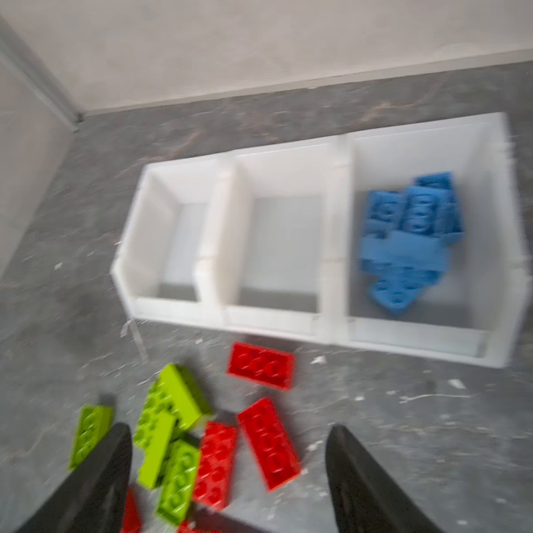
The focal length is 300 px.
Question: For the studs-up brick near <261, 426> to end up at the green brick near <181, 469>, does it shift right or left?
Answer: Left.

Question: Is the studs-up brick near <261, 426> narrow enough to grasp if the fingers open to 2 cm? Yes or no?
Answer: No.

